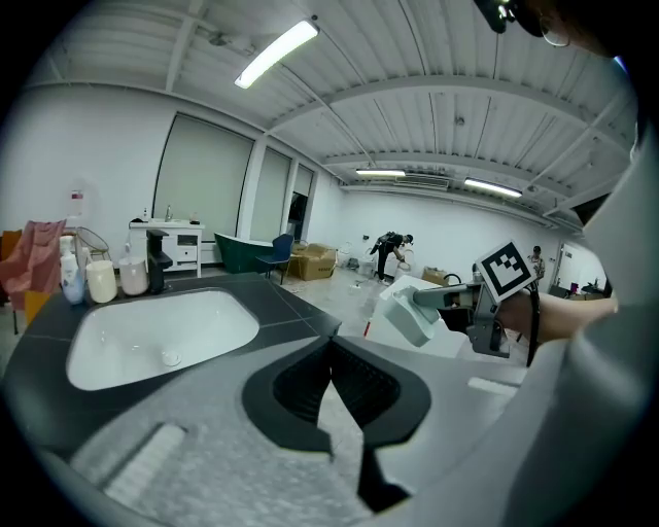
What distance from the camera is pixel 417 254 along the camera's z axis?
3.875 meters

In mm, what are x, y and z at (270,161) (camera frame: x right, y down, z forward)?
(-1263, -2177, 2881)

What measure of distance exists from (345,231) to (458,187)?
11.652 ft

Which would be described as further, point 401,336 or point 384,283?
point 384,283

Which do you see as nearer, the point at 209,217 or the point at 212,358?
the point at 212,358

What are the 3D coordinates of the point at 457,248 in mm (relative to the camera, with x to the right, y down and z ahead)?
(3259, -346, 3282)

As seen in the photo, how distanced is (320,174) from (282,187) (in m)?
1.328

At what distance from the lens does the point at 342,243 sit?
16.958 feet

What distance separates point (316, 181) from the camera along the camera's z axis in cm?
400.0

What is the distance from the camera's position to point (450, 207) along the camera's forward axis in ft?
10.888

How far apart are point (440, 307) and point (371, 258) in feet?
14.294

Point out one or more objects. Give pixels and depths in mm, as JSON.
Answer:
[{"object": "tray", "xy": [409, 315], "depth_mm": 178}]

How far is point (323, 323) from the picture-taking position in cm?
40.5

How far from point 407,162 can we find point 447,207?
1823 mm

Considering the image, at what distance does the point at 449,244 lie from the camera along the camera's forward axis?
339.5 centimetres

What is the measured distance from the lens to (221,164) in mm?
2156

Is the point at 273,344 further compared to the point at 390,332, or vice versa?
the point at 390,332

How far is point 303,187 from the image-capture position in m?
3.911
